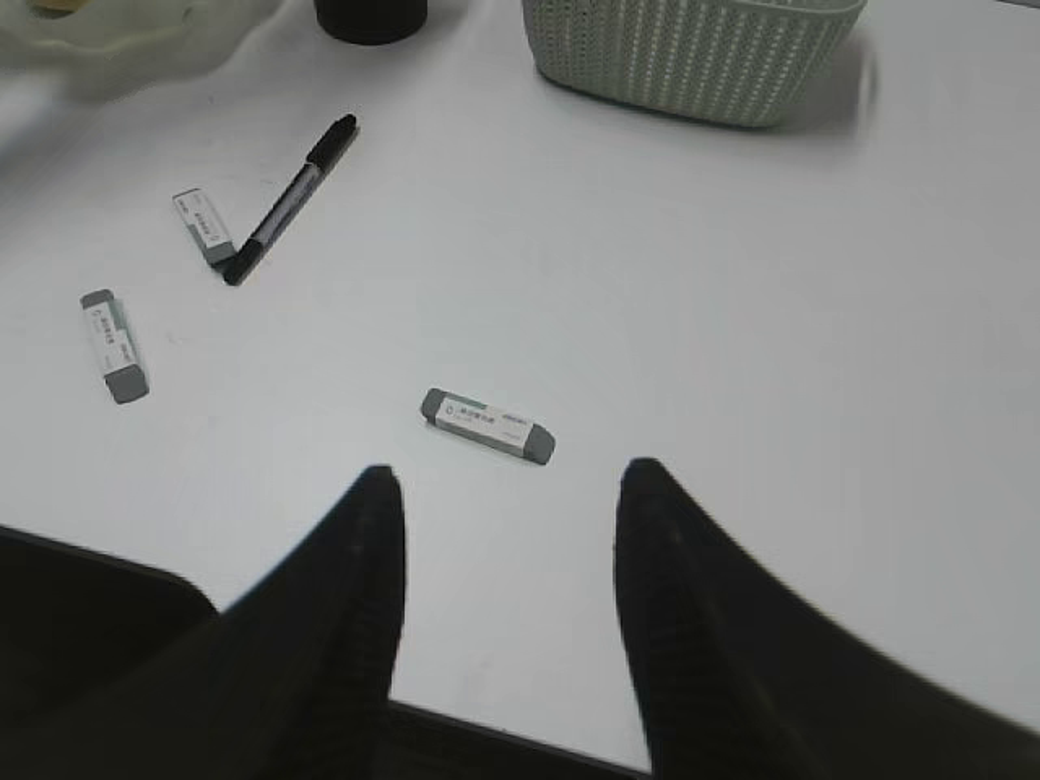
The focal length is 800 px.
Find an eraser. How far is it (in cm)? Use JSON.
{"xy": [489, 423], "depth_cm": 35.8}
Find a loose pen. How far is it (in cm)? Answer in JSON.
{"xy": [294, 199], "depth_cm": 43.4}
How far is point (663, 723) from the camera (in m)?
0.10
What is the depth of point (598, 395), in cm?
37.7
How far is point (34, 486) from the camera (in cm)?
34.3
